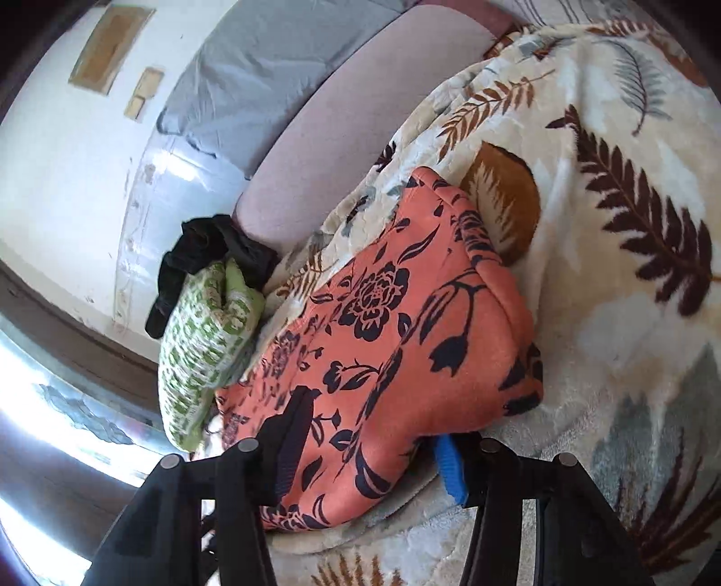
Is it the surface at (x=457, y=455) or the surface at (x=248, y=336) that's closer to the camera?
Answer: It looks like the surface at (x=457, y=455) is nearer.
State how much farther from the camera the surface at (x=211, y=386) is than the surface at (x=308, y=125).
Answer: 11.3 cm farther.
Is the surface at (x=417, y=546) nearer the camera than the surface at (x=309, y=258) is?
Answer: Yes
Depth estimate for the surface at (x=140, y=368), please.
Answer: The surface at (x=140, y=368) sits about 96.6 cm away.
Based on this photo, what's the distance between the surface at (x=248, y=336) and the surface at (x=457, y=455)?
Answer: My estimate is 49.4 cm.
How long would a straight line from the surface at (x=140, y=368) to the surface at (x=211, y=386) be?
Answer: Close to 85.3 cm.
